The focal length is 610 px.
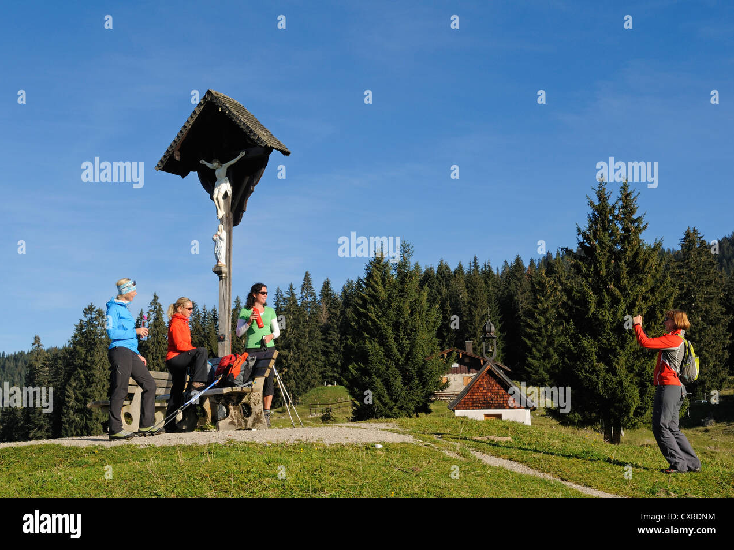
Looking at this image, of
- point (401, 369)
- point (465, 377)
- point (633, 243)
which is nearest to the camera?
point (633, 243)

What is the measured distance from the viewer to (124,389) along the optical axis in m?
9.56

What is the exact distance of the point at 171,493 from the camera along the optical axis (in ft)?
19.5

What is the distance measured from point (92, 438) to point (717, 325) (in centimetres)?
5934

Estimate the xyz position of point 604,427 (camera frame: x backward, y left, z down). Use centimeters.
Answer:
(-2558, -996, 642)

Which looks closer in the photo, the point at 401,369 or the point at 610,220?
the point at 610,220

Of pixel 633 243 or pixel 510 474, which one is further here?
pixel 633 243

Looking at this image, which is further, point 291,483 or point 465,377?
point 465,377

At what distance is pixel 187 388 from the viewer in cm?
1079

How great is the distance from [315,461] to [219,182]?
7.47 metres

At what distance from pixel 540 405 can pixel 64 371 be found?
52.6 m

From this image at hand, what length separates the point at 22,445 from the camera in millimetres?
9807

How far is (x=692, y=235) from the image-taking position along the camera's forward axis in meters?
60.0

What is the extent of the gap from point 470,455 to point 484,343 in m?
24.5

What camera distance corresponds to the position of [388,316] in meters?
37.3

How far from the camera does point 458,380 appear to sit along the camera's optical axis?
72.7 metres

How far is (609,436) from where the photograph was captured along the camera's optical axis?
25841mm

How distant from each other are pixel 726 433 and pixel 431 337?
70.5ft

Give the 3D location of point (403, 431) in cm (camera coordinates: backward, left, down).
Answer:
(-1179, -71, 303)

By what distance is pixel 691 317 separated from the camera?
53250mm

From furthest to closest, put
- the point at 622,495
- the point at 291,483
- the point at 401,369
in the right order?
1. the point at 401,369
2. the point at 622,495
3. the point at 291,483

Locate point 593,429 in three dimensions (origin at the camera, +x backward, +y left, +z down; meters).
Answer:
(-27.36, -10.18, 6.94)
